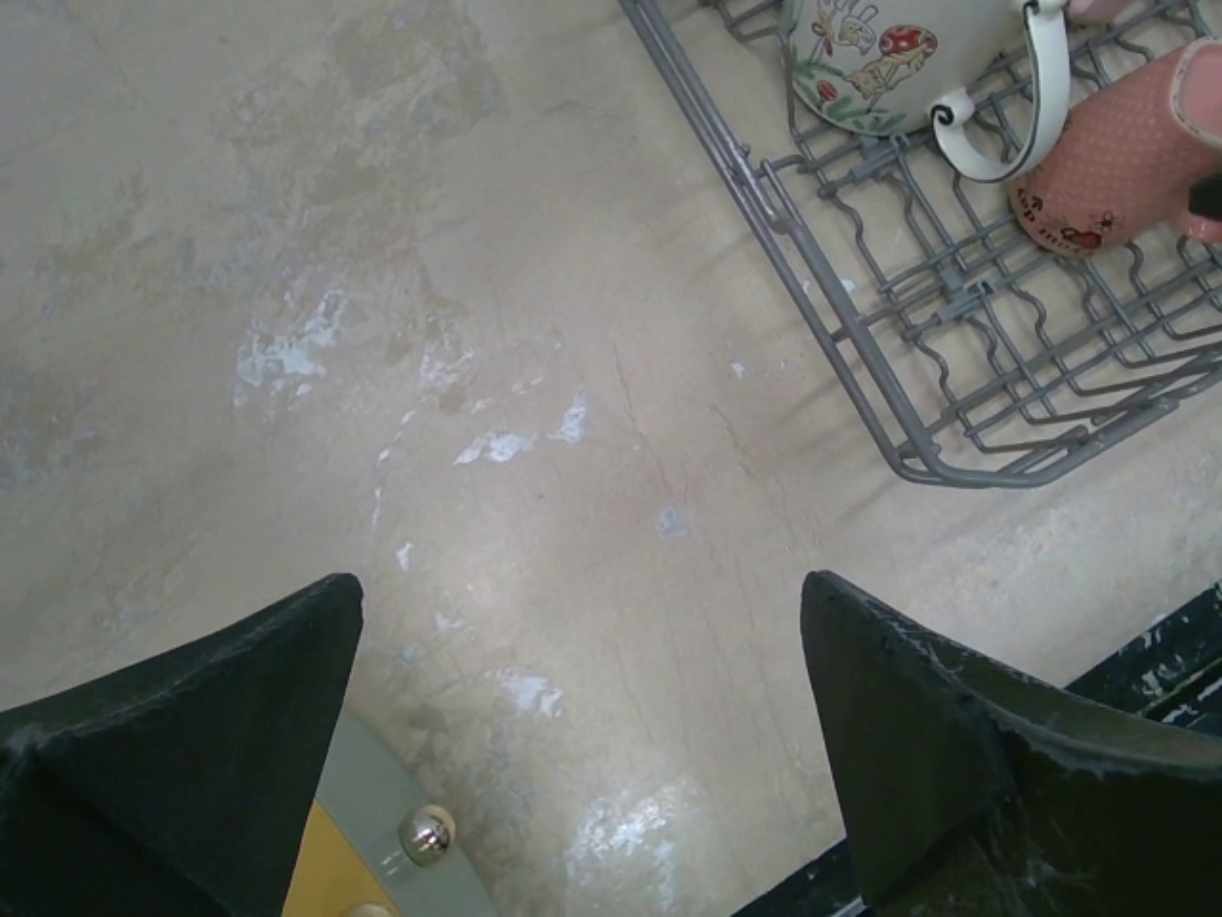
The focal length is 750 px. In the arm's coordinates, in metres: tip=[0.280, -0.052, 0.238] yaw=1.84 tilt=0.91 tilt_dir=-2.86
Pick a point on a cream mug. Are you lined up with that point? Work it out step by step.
Cream mug: pixel (884, 67)
Where the gripper would land if lowered straight down: (608, 549)
Gap right in the image ≈ 0.122 m
Gap up in the image ≈ 0.209 m
Image right, in the arm's axes = (cos(yaw), sin(yaw)) = (cos(1.84), sin(1.84)) = (-0.266, 0.964)
Image up, in the arm's axes = (-sin(yaw), cos(yaw)) = (-0.964, -0.266)
Move = gap right * image right + gap up * image up = 0.122 * (-0.266, 0.964) + 0.209 * (-0.964, -0.266) = (-0.234, 0.062) m
Target = tip + move = (0.280, -0.052) + (-0.234, 0.062) = (0.046, 0.010) m
Distance to move = sqrt((-0.234)^2 + 0.062^2) = 0.242 m
Lined up (within 0.02 m)? 0.242 >= 0.02, so no
